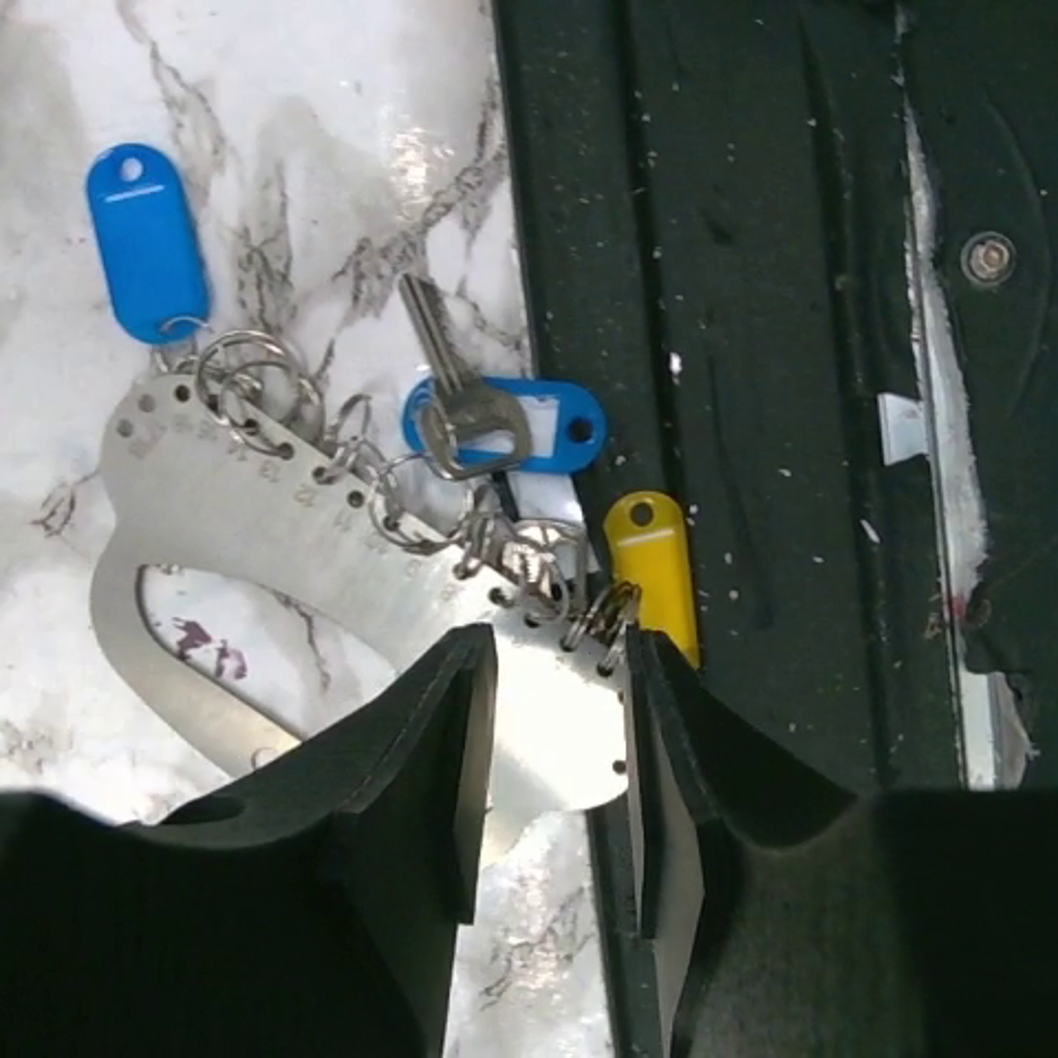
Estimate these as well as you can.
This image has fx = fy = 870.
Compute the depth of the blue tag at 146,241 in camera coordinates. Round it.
20 cm
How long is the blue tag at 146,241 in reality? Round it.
5 cm
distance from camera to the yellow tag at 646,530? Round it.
21 cm
